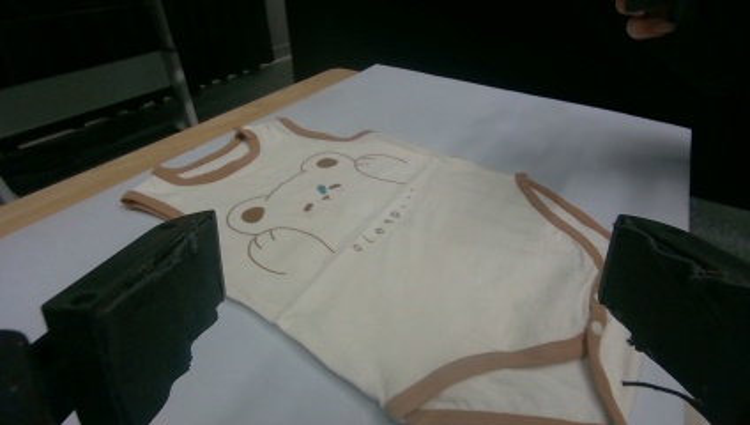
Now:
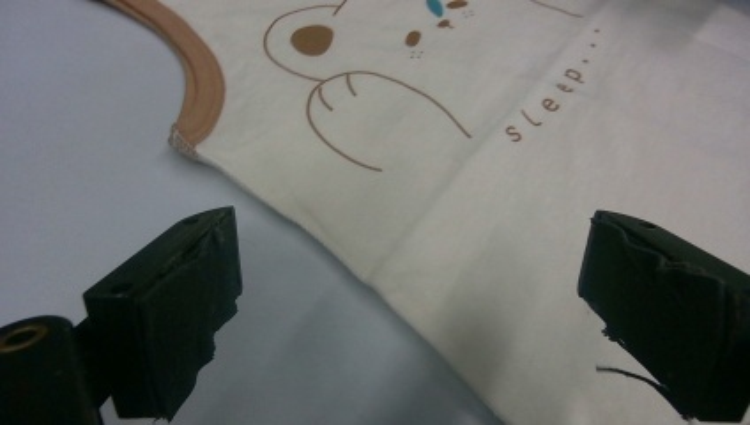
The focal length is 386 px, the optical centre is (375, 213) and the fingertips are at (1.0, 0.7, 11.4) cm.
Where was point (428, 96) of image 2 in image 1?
[313, 235]
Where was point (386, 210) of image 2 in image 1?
[285, 290]
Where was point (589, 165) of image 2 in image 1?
[396, 258]
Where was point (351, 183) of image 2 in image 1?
[268, 281]
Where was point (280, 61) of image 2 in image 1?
[235, 227]
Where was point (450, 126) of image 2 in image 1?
[323, 248]
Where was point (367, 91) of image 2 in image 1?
[281, 237]
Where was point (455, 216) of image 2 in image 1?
[321, 290]
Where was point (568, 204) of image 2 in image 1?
[382, 278]
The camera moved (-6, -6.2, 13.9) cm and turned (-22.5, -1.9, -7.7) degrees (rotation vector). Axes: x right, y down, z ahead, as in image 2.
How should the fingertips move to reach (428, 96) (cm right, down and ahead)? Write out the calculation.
In image 1: (313, 235)
Lens distortion: small
With the camera's turn undone = (313, 235) rotated by (22.5, 1.9, 7.7) degrees = (331, 71)
Parallax in x = 331 - 428 = -97 px
Pixels from centre = 331 - 375 = -44 px
Depth = (focal length · move right - pixels from centre · move ahead) / parallax = (386 · (-6) - (-44) · 13.9) / (-97) = (-2316 - (-611.6)) / (-97) = -1704.4 / (-97) = 17.6 cm
Right of the camera = (x - centre x) · depth / focal length = (428 - 375) · 17.6 / 386 = 2.4 cm
Down from the camera = (y - centre y) · depth / focal length = (96 - 213) · 17.6 / 386 = -5.3 cm
Offset = (right, down, depth) - fingertips = (2.4, -5.3, 17.6) - (1.0, 0.7, 11.4) = (1.4, -6.0, 6.2) cm
Between the fingers? no
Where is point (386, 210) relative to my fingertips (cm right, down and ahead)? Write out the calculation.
In image 1: (285, 290)
Lens distortion: small
With the camera's turn undone = (285, 290) rotated by (22.5, 1.9, 7.7) degrees = (299, 125)
Parallax in x = 299 - 386 = -87 px
Pixels from centre = 299 - 375 = -76 px
Depth = (focal length · move right - pixels from centre · move ahead) / parallax = (386 · (-6) - (-76) · 13.9) / (-87) = (-2316 - (-1056.4)) / (-87) = -1259.6 / (-87) = 14.5 cm
Right of the camera = (x - centre x) · depth / focal length = (386 - 375) · 14.5 / 386 = 0.4 cm
Down from the camera = (y - centre y) · depth / focal length = (210 - 213) · 14.5 / 386 = -0.1 cm
Offset = (right, down, depth) - fingertips = (0.4, -0.1, 14.5) - (1.0, 0.7, 11.4) = (-0.6, -0.8, 3.1) cm
Between the fingers? no
